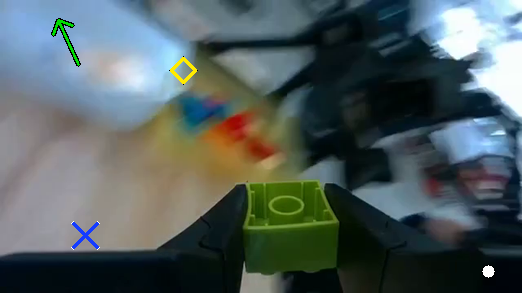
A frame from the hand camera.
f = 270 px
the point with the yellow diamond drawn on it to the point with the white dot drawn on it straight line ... 14 in.
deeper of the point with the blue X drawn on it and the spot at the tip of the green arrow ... The spot at the tip of the green arrow.
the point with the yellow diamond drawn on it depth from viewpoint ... 14 in.
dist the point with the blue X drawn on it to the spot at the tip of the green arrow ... 10 in.
